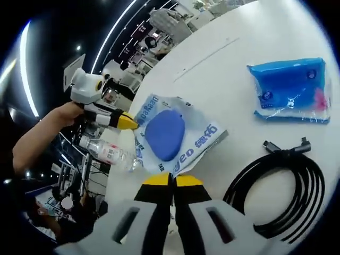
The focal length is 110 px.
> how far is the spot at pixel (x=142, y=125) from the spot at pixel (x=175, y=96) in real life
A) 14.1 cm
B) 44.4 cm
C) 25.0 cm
A
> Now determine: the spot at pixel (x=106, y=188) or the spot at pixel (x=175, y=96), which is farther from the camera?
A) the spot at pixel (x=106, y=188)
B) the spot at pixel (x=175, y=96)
A
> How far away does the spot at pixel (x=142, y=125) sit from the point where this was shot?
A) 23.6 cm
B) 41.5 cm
A
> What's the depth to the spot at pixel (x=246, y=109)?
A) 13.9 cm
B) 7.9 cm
A
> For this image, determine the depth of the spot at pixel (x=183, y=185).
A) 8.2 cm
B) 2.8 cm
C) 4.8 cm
A
